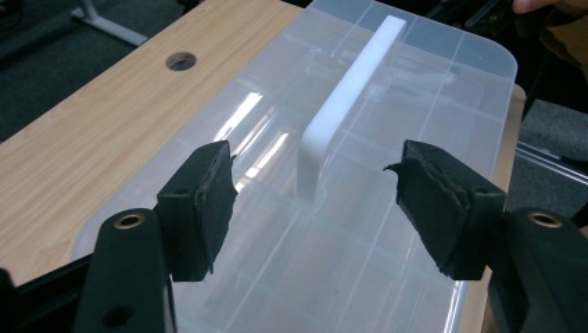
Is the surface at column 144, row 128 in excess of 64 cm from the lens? No.
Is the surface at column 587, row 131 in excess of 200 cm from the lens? No.
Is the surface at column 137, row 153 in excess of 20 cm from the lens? Yes.
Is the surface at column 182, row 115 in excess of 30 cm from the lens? Yes.
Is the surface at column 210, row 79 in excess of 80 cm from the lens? No.
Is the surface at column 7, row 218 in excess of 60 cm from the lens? No.
